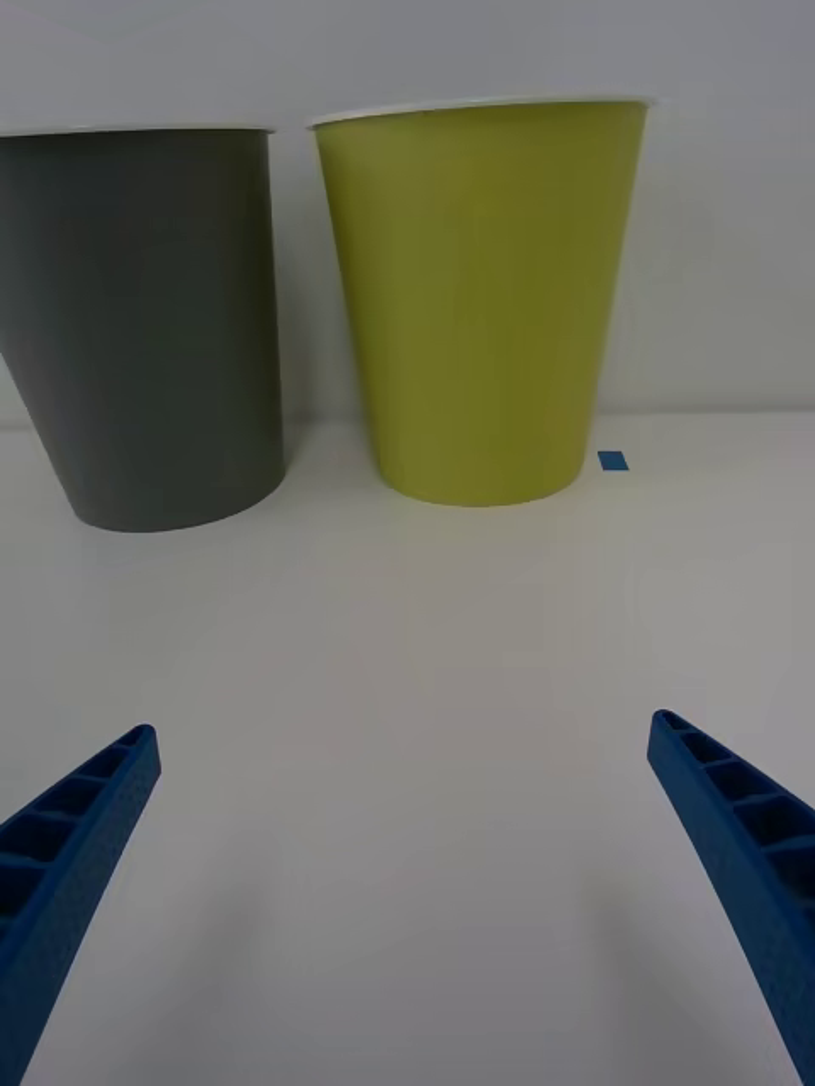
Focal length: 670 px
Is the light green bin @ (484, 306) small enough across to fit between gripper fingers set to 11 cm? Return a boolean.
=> False
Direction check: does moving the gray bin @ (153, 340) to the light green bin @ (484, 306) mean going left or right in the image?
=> Right.
